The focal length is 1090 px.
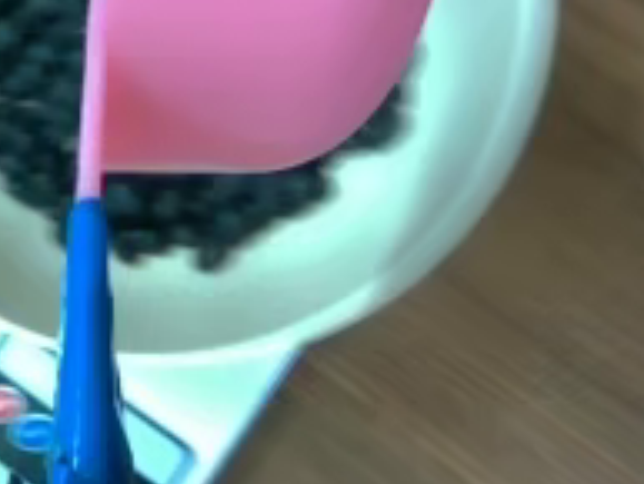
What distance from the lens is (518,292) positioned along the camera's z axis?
1.127 ft

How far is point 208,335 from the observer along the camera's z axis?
24.8 centimetres

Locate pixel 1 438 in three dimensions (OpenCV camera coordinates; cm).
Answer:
(-9.6, 6.0, 32.0)

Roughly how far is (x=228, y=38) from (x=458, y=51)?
173mm

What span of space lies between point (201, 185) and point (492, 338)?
107 mm

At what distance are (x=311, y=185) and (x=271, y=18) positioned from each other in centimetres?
18.3

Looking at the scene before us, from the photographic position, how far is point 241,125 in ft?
0.388

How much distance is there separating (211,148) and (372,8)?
2.3 centimetres

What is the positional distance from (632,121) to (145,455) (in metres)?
0.175

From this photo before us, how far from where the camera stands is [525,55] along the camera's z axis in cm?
24.0

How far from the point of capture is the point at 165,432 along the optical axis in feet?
1.040

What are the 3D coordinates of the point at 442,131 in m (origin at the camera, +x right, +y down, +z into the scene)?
(0.028, -0.027, 0.276)

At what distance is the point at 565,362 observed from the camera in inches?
13.56

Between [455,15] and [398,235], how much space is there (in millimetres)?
62

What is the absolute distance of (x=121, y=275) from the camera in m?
0.287

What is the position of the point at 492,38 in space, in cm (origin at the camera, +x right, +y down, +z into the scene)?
(3.8, -4.7, 25.8)

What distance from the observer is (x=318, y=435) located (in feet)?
1.121

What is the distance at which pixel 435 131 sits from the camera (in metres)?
0.281
